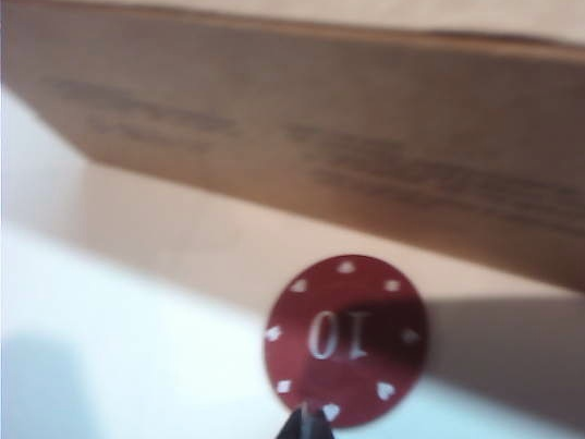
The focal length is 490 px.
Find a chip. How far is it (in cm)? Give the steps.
Pixel: (345, 339)
Edge pixels: (273, 308), (422, 370)
Apparent span = √((422 - 273)² + (370 - 308)²) = 161 px
True span ≈ 3.8 cm
Distance = focal length × true span / apparent span = 490 × 3.8 / 161 = 11.6 cm
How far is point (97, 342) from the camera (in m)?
0.130
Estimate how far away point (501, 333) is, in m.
0.104
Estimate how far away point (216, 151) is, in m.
0.112
